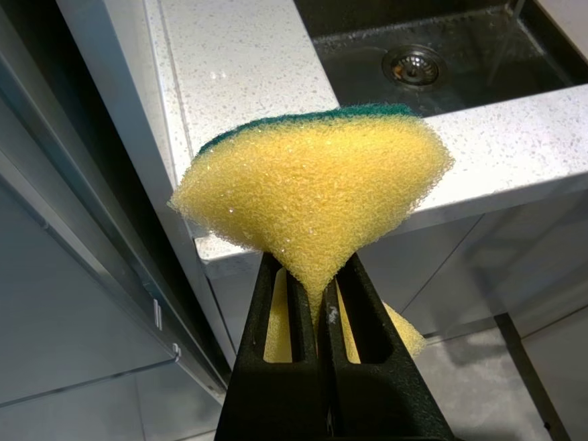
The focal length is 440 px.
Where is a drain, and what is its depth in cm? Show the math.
Pixel: (412, 64)
Endpoints: (384, 57), (445, 75)
Size in pixels = √((445 − 384)² + (75 − 57)²) = 64 px
Real size ≈ 10.8 cm
Depth = focal length × real size / size in pixels = 440 × 10.8 / 64 = 74.2 cm
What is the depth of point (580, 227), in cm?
58.0
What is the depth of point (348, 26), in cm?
74.8
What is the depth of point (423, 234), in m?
0.481
